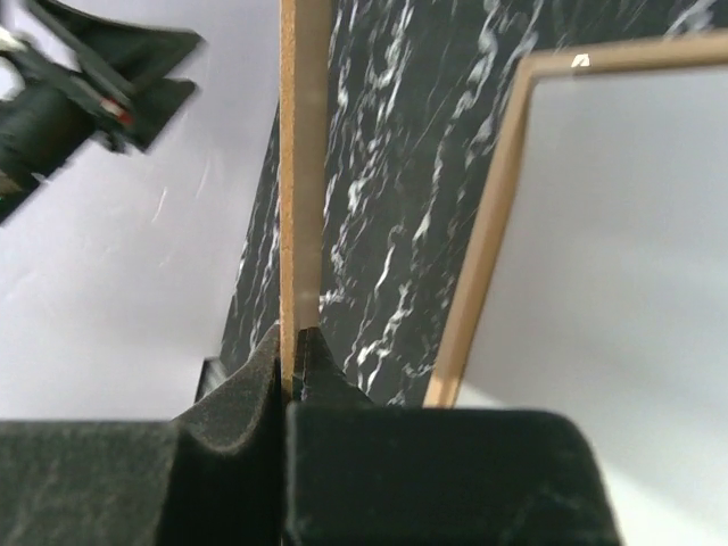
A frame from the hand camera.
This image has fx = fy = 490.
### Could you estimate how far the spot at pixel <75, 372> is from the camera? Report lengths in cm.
74.6 cm.

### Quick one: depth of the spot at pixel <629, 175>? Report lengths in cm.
36.7 cm.

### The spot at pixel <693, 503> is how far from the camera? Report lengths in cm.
31.8 cm.

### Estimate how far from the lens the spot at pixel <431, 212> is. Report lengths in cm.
50.8 cm.

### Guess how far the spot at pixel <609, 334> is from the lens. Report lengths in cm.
36.7 cm.

